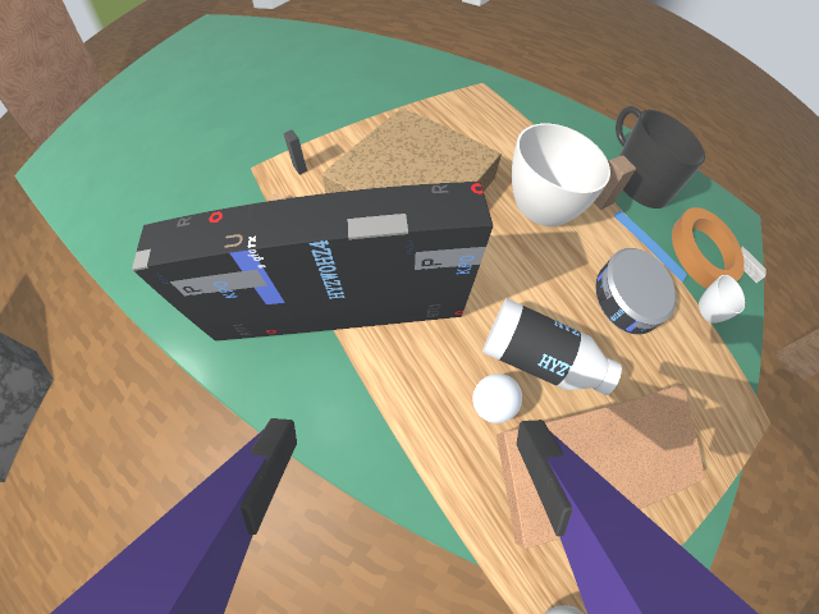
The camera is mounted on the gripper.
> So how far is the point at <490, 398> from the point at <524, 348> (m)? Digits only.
0.05
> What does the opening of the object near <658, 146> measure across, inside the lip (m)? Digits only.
0.09
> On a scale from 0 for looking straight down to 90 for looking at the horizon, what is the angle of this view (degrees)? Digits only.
24
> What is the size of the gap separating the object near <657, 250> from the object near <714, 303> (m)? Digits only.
0.03
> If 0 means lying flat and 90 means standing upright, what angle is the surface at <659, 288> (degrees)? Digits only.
0
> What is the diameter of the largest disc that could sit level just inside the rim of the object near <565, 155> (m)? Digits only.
0.09
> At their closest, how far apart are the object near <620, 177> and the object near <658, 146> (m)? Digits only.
0.03
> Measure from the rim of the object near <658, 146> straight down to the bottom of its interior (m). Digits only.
0.08
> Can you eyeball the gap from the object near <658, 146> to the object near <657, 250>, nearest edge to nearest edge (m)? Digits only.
0.04
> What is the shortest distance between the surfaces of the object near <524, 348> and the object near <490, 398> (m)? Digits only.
0.01
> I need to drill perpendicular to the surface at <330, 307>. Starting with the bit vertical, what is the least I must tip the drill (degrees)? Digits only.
90
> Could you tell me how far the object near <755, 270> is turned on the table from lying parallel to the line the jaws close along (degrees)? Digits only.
39
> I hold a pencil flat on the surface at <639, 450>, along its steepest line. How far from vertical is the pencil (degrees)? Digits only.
90
